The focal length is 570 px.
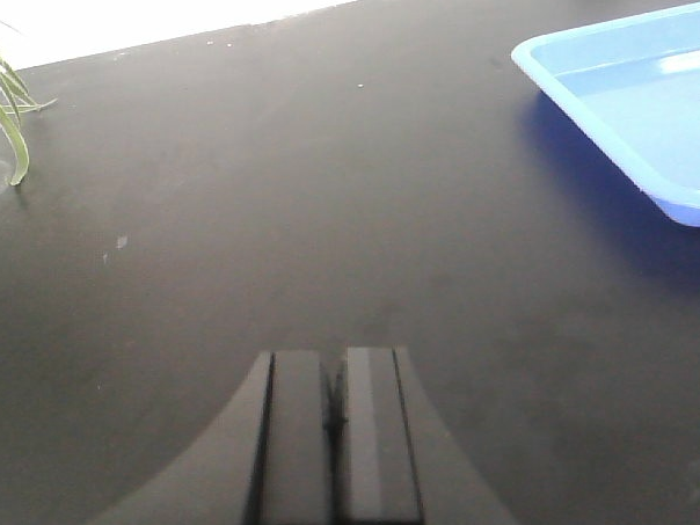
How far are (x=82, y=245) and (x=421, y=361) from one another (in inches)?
10.66

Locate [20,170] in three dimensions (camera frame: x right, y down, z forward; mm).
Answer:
(-303, -84, 516)

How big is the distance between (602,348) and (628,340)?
13 mm

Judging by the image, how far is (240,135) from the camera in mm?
507

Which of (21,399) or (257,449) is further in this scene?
(21,399)

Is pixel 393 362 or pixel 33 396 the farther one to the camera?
pixel 33 396

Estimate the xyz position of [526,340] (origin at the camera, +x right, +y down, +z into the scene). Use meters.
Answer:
(0.084, 0.037, 0.274)

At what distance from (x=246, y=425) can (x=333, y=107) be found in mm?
460

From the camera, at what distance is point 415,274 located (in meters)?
0.32

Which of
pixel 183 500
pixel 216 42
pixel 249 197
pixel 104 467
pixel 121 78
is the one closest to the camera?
pixel 183 500

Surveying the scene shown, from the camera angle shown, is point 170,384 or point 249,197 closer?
point 170,384

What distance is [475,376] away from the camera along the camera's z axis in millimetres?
263

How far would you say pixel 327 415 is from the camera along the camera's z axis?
0.310 feet

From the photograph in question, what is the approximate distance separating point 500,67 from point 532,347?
332mm

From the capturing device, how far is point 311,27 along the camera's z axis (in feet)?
2.34

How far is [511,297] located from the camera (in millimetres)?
297

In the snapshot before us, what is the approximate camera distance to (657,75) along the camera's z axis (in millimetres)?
448

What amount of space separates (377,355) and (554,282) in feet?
0.72

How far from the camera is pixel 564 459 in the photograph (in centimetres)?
22.7

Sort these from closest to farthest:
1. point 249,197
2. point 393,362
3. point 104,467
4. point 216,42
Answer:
point 393,362, point 104,467, point 249,197, point 216,42

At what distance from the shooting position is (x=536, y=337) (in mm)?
275

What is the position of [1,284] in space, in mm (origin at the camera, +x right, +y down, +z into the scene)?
(-238, 15, 386)

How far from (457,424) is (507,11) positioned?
1.787 feet
